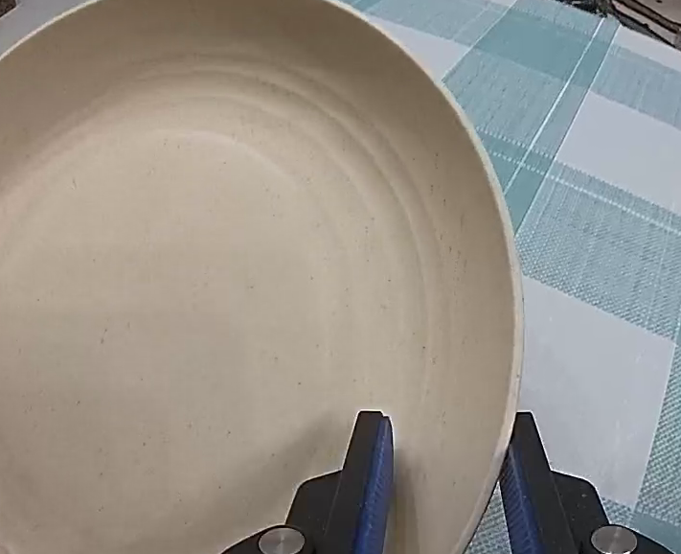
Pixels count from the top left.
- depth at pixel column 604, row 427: 0.180 m
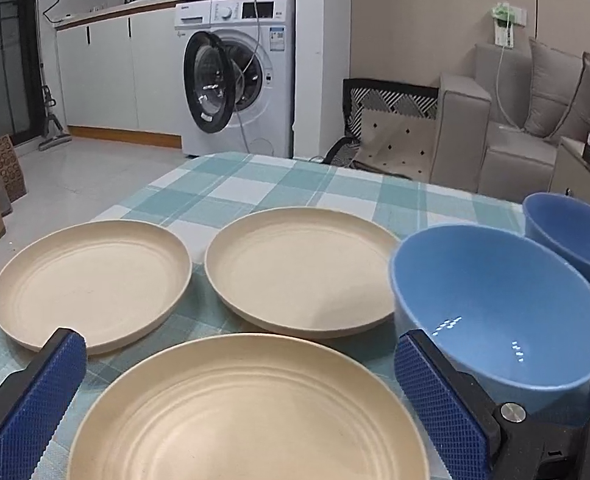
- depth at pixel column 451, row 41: 1.669 m
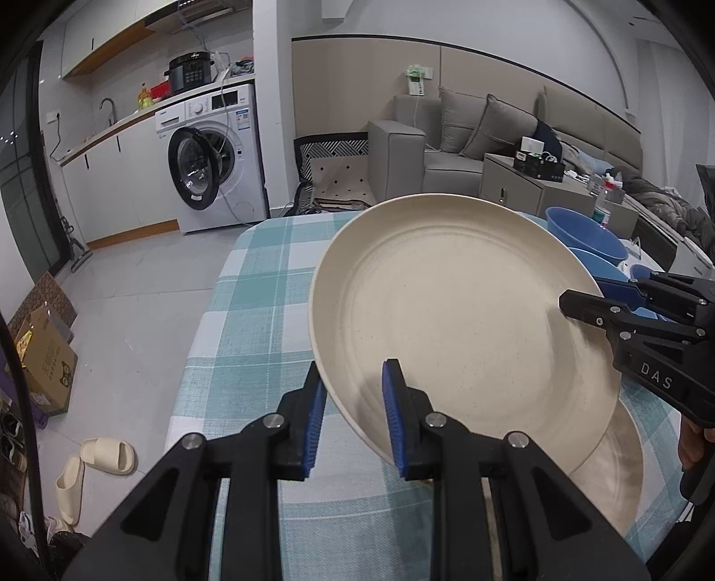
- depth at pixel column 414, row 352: 0.143 m
